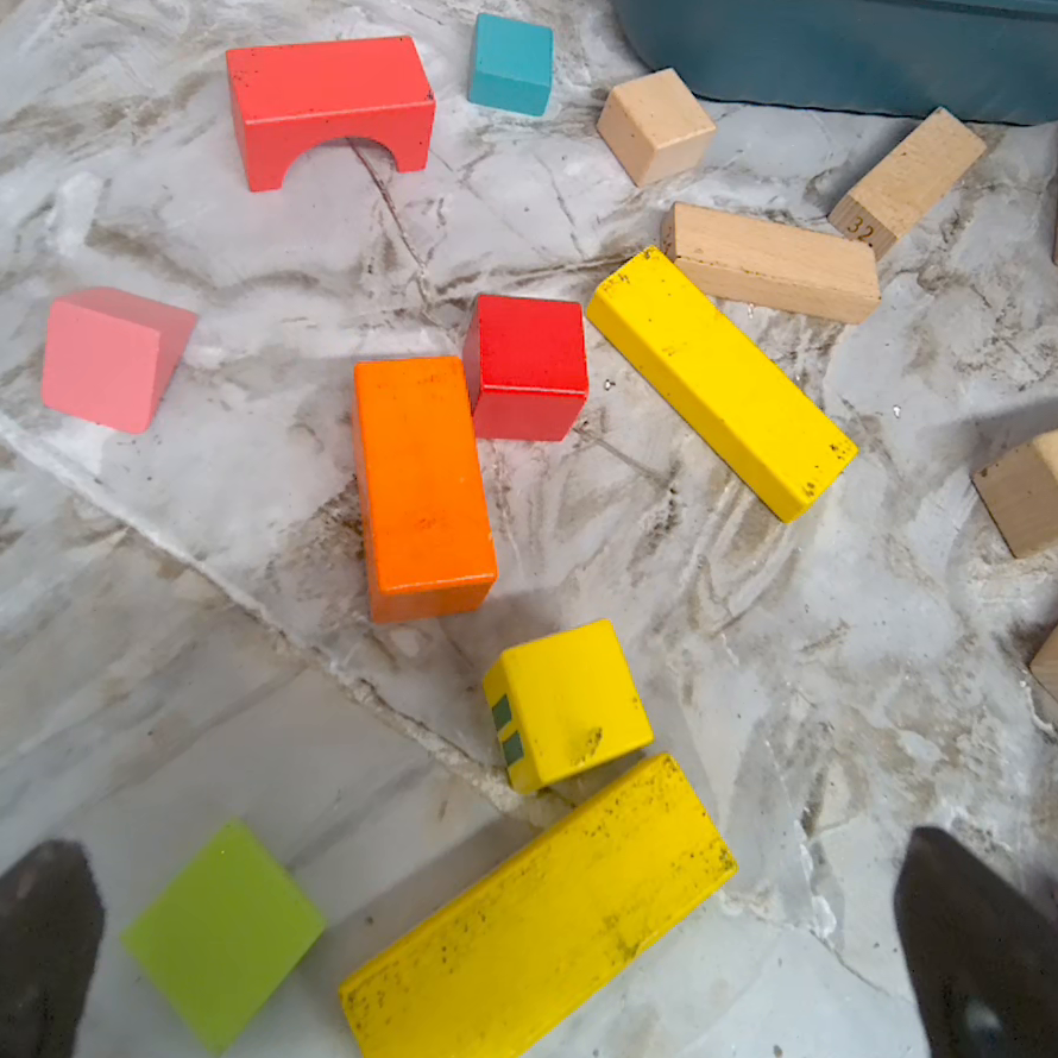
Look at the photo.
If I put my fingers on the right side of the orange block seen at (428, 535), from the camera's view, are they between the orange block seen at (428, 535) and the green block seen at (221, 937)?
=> No
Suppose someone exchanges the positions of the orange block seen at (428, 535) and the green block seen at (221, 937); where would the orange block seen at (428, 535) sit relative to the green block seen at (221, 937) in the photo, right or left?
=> Left
